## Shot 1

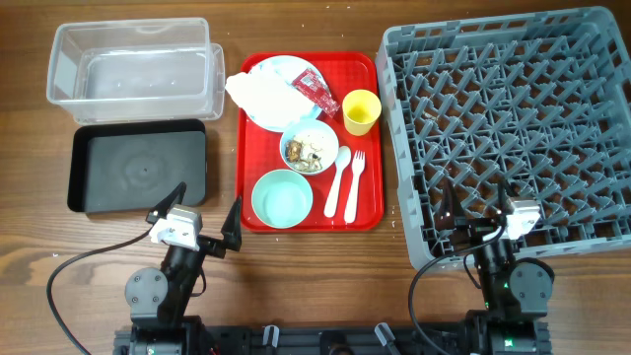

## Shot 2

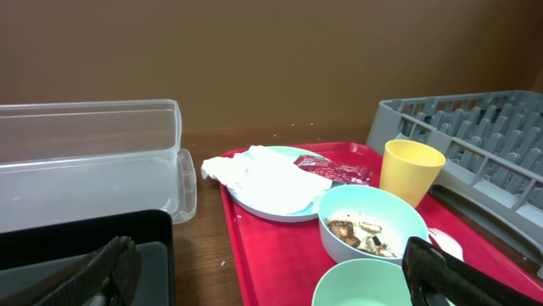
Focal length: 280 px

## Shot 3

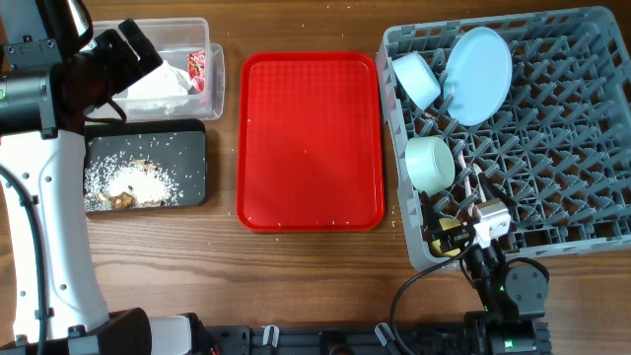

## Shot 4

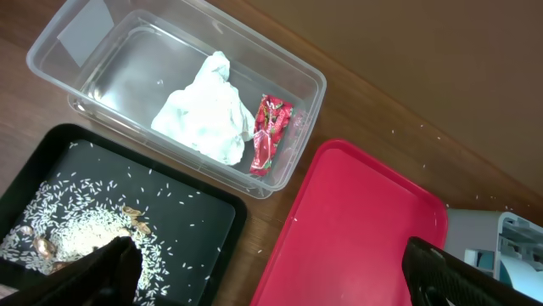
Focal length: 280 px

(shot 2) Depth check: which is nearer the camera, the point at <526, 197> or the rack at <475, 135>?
The point at <526, 197>.
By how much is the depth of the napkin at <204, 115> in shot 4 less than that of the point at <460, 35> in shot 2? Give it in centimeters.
29.6 cm.
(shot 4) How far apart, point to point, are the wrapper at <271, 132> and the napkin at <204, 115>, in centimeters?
11.1 cm.
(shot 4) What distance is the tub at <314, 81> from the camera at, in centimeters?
39.4 cm.
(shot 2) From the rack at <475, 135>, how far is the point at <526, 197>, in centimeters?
33.6 cm.
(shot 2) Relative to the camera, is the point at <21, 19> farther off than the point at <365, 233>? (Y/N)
Y.
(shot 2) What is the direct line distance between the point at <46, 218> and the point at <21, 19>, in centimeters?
34.1 cm.
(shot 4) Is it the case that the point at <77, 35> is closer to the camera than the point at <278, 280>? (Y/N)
Y.
